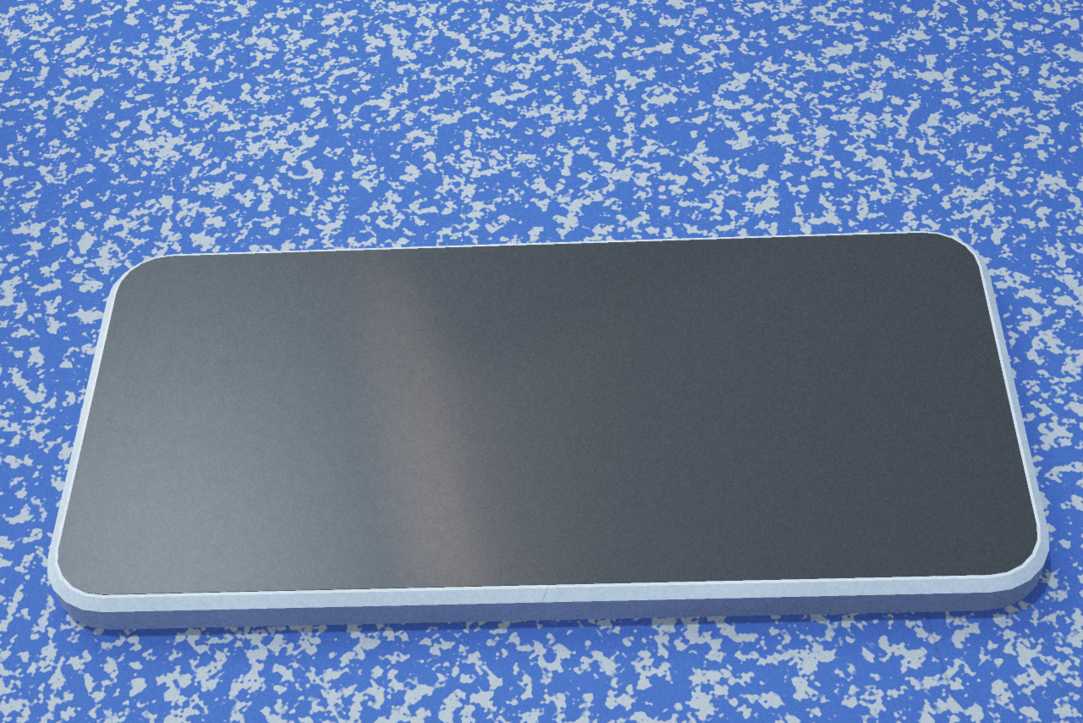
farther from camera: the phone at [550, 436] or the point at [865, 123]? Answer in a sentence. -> In this photo, of the phone at [550, 436] and the point at [865, 123], the more distant one is the point at [865, 123].
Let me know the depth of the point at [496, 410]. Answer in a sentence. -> The distance between the lens and the point at [496, 410] is 26.3 cm.
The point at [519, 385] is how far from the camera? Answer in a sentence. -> In camera coordinates, the point at [519, 385] has a depth of 26.6 cm.
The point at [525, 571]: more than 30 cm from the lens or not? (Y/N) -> N
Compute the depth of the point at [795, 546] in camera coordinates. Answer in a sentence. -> Measured from the camera, the point at [795, 546] is 24.4 cm away.
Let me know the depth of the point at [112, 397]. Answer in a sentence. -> The depth at the point at [112, 397] is 26.8 cm.
